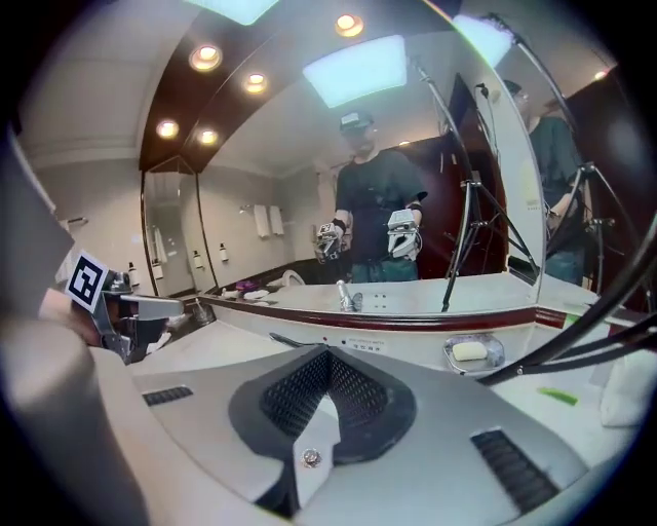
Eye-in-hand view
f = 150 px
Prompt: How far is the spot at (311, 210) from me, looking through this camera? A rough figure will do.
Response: 192 centimeters

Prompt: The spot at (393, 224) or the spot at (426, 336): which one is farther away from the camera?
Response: The spot at (393, 224)

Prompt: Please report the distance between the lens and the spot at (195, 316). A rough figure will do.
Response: 74 centimeters

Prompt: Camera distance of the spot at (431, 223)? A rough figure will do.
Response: 135 centimeters

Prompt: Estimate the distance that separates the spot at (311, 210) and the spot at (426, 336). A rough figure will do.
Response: 192 centimeters

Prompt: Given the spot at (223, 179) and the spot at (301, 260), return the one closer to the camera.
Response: The spot at (223, 179)

